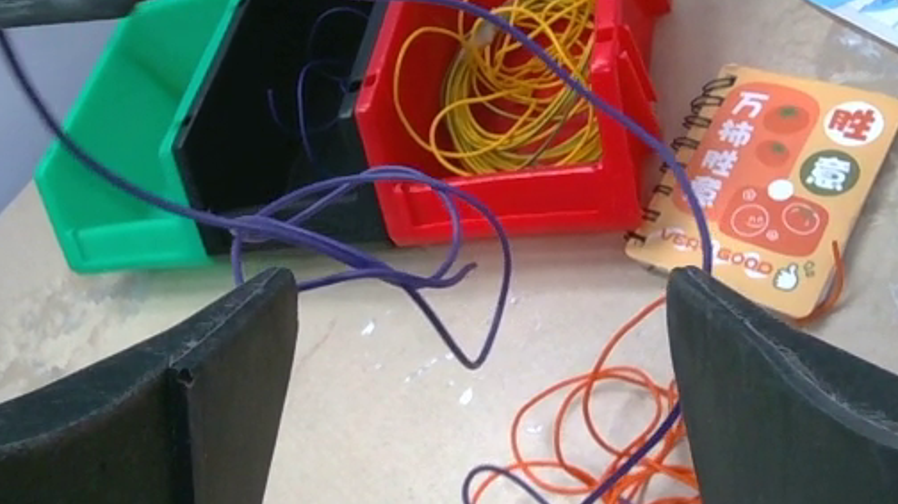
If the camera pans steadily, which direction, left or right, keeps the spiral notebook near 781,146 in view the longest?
right
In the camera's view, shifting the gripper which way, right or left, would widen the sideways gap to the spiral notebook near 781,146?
left
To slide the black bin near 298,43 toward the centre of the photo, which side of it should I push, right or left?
left
